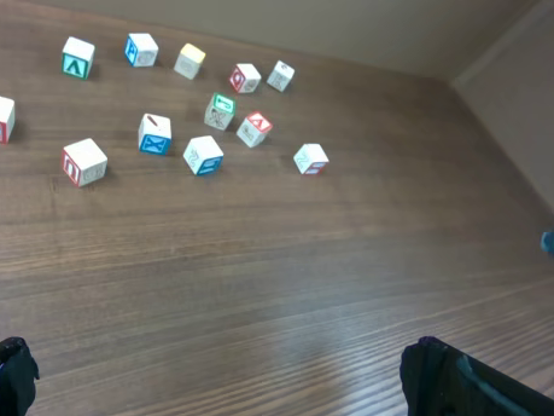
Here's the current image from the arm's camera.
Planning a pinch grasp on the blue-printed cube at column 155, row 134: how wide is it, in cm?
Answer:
Probably around 3.4 centimeters.
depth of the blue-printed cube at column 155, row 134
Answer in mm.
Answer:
Looks like 423 millimeters.
